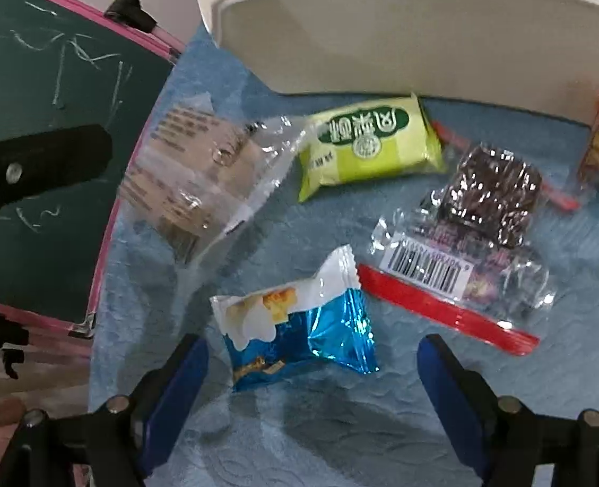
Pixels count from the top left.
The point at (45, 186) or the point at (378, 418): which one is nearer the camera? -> the point at (45, 186)
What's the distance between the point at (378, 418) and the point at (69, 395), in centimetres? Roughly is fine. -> about 54 cm
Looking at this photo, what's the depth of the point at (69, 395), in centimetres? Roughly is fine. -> about 40 cm
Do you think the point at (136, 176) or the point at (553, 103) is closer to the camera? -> the point at (553, 103)
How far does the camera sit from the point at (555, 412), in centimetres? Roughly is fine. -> about 9 cm
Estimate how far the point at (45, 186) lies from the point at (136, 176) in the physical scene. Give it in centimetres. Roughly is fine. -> about 9 cm
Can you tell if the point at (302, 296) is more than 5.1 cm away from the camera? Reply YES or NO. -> YES
